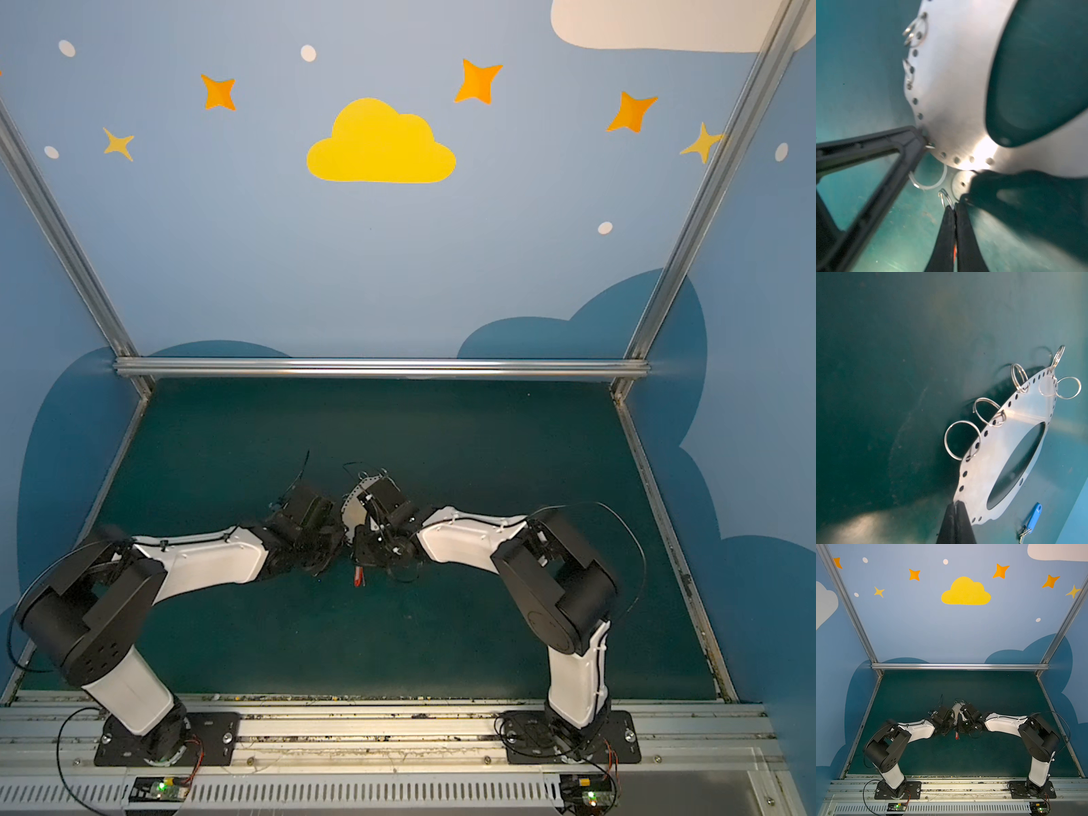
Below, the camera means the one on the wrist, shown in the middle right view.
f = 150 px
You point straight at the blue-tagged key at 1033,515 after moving 12.9 cm to the right and 14.7 cm down.
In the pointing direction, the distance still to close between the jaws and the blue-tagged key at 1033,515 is 9.4 cm.
